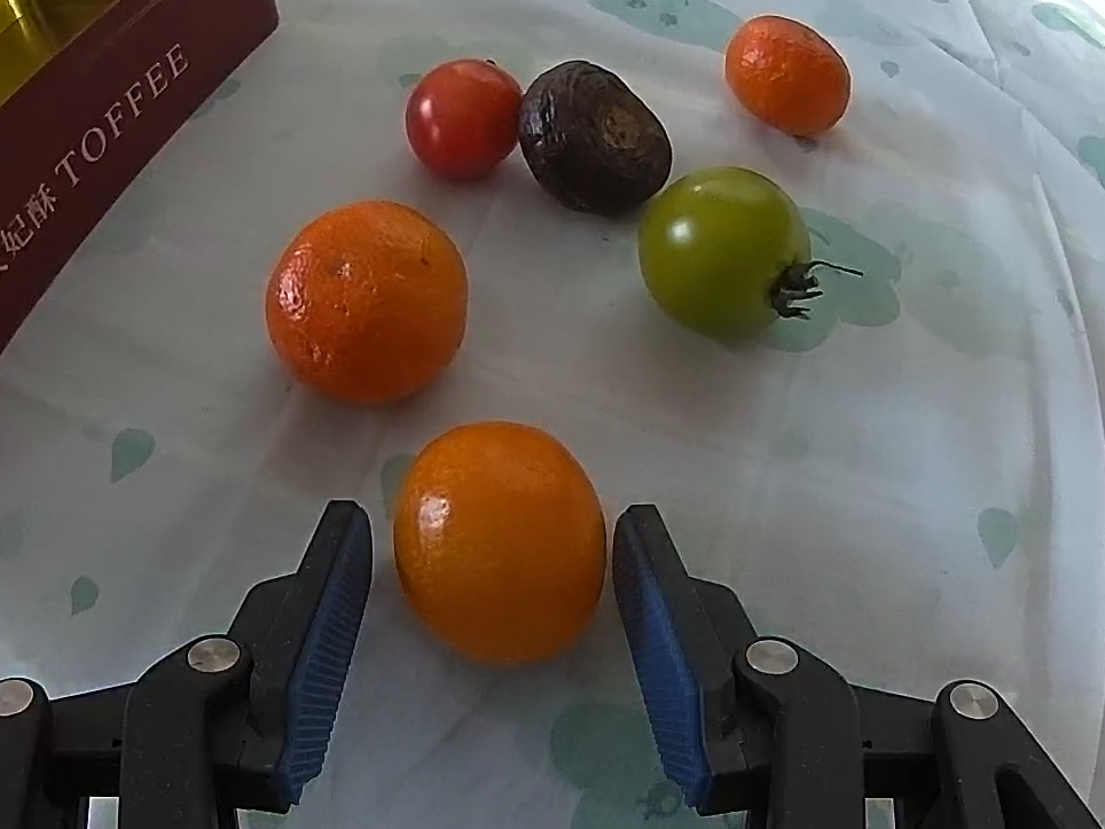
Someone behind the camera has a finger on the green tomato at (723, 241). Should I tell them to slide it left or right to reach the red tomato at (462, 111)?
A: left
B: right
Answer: A
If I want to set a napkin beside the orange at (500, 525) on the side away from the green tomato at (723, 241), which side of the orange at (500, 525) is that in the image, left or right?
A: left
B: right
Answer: A
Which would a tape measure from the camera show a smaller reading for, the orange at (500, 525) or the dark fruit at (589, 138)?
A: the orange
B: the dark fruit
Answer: A
